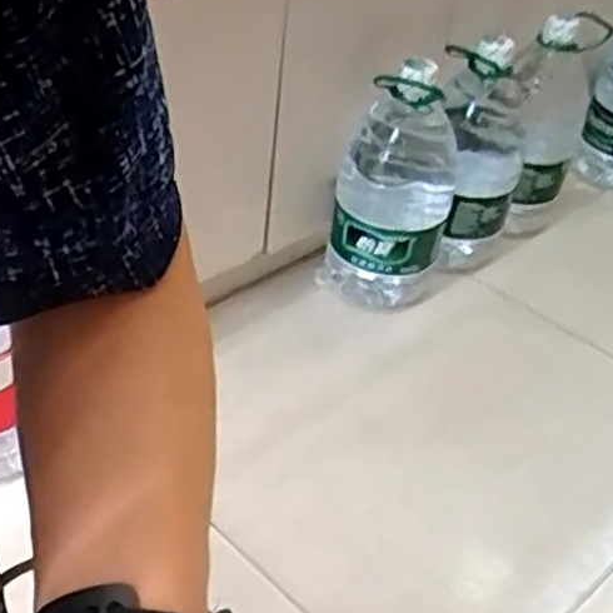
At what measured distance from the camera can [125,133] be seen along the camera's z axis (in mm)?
254

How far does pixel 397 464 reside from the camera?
1028 mm

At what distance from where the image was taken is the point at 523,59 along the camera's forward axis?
4.195 feet

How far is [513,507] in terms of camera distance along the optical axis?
96.7 cm

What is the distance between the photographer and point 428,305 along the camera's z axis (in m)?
1.24

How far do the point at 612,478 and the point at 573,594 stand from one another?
0.591ft

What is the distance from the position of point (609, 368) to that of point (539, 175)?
0.32 meters

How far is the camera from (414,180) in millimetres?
1199

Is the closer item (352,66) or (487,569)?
(487,569)

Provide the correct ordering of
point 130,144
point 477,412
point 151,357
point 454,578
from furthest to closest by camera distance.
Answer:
point 477,412, point 454,578, point 151,357, point 130,144

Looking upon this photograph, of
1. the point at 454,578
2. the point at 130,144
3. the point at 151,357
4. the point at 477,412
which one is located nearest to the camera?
the point at 130,144

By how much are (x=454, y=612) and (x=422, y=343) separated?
0.44 meters

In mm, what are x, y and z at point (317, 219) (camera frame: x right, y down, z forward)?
(14, -125, 1246)

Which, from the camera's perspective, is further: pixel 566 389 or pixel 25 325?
pixel 566 389

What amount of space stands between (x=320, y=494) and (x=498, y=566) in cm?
20.7

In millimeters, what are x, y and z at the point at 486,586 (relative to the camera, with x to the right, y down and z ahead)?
(184, 287, 861)

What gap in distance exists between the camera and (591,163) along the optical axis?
1.50 metres

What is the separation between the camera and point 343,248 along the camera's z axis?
1165mm

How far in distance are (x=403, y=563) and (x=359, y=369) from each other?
319 millimetres

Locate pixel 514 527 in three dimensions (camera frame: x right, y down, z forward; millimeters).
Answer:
(231, 246, 938)

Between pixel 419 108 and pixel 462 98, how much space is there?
0.502 feet

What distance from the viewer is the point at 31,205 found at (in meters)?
0.26

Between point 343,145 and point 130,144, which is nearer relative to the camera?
point 130,144
